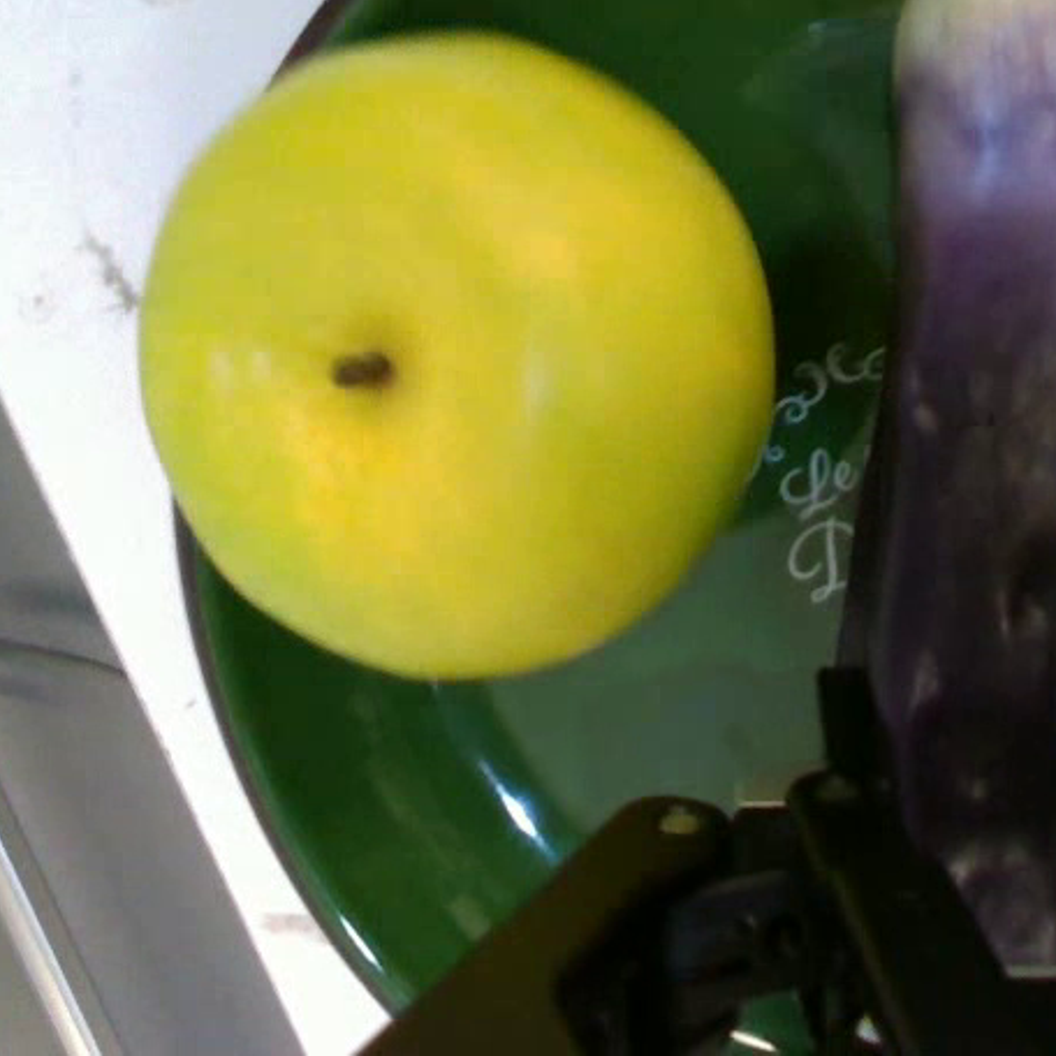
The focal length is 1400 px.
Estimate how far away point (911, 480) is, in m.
0.160
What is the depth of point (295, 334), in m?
0.169
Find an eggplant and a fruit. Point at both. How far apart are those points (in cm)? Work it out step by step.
Eggplant: at (990, 594), depth ~ 15.8 cm
Fruit: at (455, 320), depth ~ 16.3 cm
Offset in the image plane ~ 6.9 cm
Depth offset = 16.3 - 15.8 = 0.5 cm
Distance = sqrt(offset in the image plane**2 + depth offset**2) = sqrt(6.9**2 + 0.5**2) = 6.9 cm
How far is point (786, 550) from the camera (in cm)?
22.7
